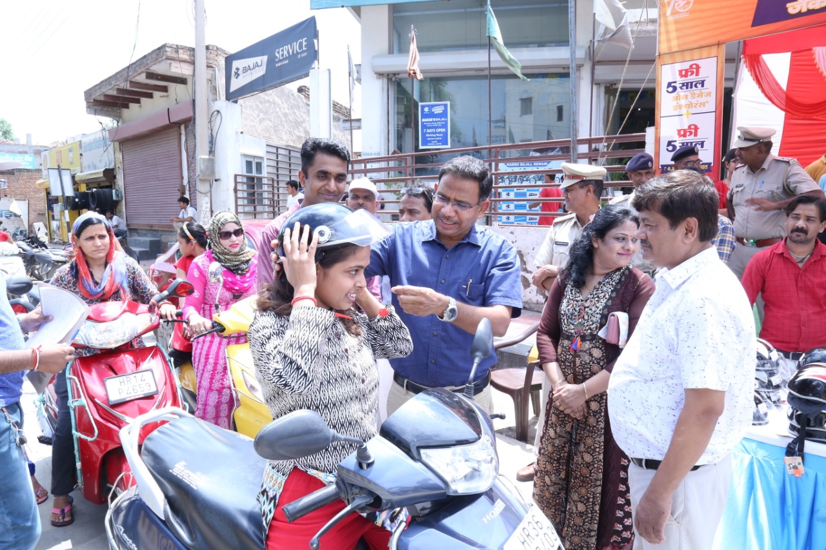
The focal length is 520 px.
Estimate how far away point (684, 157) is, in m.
4.461
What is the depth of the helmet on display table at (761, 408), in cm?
239.6
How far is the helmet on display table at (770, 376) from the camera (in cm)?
255.5
